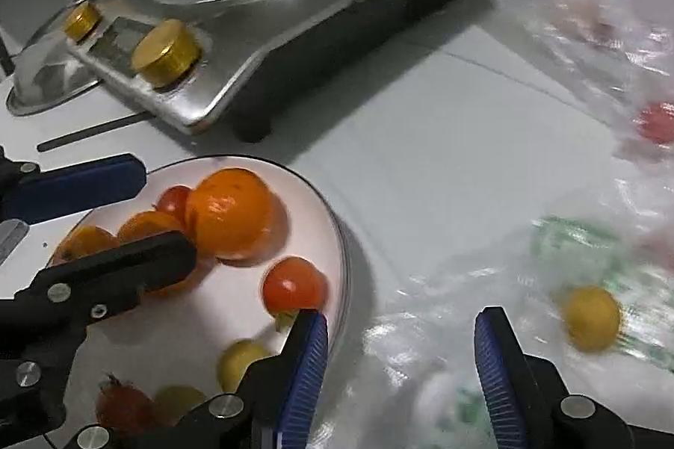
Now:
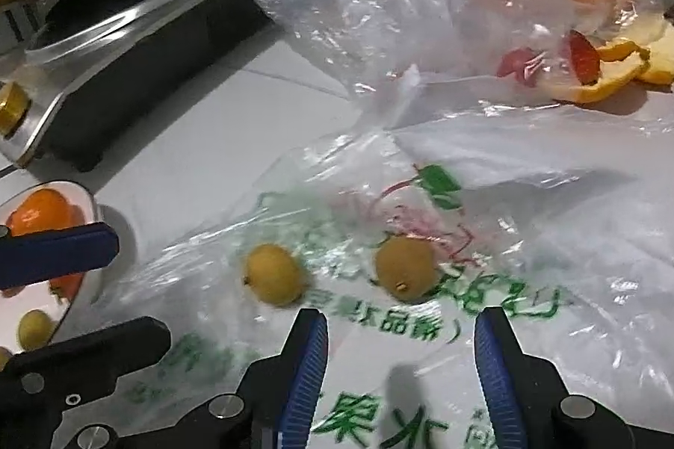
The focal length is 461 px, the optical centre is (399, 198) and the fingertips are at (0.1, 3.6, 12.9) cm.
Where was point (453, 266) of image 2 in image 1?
out of view
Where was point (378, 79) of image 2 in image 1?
[640, 109]
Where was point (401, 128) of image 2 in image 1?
out of view
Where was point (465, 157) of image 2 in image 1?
out of view
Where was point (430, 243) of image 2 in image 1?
out of view
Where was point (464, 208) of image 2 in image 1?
out of view
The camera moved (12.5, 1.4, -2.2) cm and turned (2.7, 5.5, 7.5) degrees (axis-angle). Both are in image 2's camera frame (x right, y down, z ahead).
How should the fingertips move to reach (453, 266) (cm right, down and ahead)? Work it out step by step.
Same point in image 1: out of view, so can't triangulate
Depth ≈ 19.0 cm
Right of the camera = (x − centre x) × depth / focal length = (453 − 399) × 19.0 / 461 = 2.2 cm
Down from the camera = (y − centre y) × depth / focal length = (266 − 198) × 19.0 / 461 = 2.8 cm
Offset = (right, down, depth) − fingertips = (2.2, 2.8, 19.0) − (0.1, 3.6, 12.9) = (2.1, -0.8, 6.1) cm
Between the fingers? no
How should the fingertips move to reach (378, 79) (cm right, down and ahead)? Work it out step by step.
Same point in image 1: (640, 109)
Lens distortion: too large to triangulate
Depth ≈ 29.0 cm
Right of the camera = (x − centre x) × depth / focal length = (378 − 399) × 29.0 / 461 = -1.3 cm
Down from the camera = (y − centre y) × depth / focal length = (79 − 198) × 29.0 / 461 = -7.5 cm
Offset = (right, down, depth) − fingertips = (-1.3, -7.5, 29.0) − (0.1, 3.6, 12.9) = (-1.4, -11.1, 16.1) cm
Between the fingers? no
